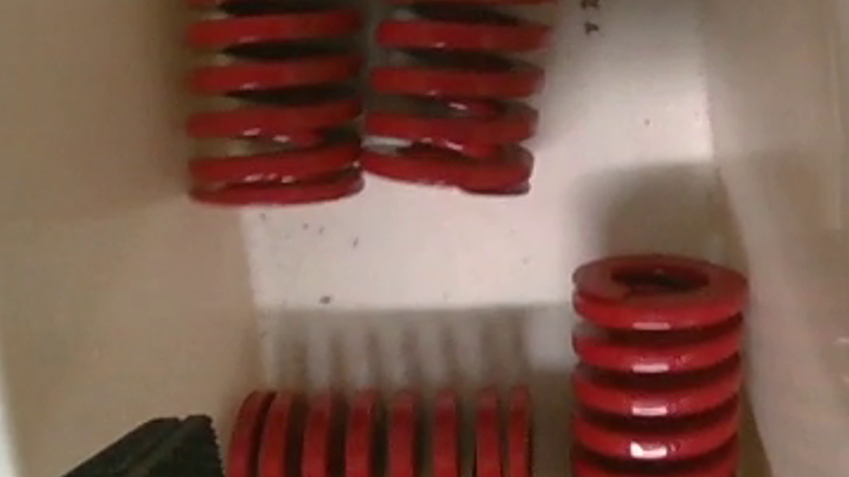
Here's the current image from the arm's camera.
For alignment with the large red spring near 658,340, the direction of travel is right.
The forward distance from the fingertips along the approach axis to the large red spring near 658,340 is 48 millimeters.
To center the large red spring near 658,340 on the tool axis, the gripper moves 20 millimeters right and 24 millimeters down.
